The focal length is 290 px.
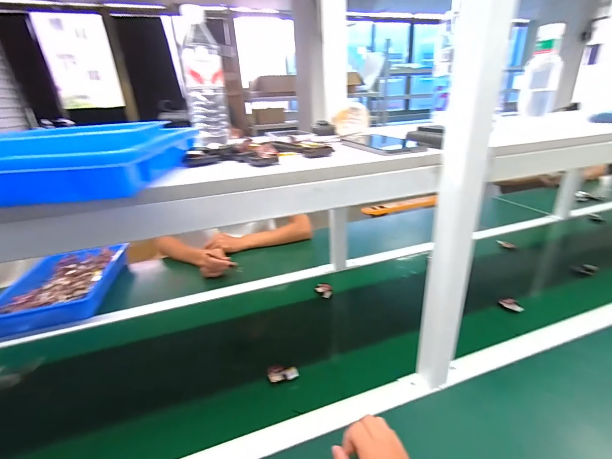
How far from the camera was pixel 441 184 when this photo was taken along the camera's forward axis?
15.73 inches

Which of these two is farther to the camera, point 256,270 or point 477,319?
point 256,270

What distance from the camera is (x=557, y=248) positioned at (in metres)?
1.119

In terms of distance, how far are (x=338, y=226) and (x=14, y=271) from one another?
1.098 meters

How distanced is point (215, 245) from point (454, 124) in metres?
0.811

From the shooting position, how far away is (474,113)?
33.3cm

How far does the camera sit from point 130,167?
0.273 metres

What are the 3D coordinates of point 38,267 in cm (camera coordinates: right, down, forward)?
(-79.0, 11.2, 88.9)

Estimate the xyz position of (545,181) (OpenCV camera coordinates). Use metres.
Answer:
(1.200, -0.243, 1.420)

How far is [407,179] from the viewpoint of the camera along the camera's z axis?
390mm

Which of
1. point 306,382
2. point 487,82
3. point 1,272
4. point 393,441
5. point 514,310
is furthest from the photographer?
point 1,272

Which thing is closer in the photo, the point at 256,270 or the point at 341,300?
the point at 341,300

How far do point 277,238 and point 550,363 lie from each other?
0.807 meters

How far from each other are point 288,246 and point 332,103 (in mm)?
551

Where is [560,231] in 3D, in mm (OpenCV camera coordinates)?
(993, 7, 1109)

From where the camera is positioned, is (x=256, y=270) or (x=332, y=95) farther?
(x=256, y=270)

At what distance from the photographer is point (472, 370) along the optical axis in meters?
0.554

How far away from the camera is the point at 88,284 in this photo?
2.690 feet

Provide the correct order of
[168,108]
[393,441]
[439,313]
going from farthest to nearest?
[168,108]
[439,313]
[393,441]

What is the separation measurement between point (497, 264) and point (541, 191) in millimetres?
601

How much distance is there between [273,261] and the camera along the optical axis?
3.632 feet

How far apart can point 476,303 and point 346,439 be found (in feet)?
3.348

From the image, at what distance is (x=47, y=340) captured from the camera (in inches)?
30.94
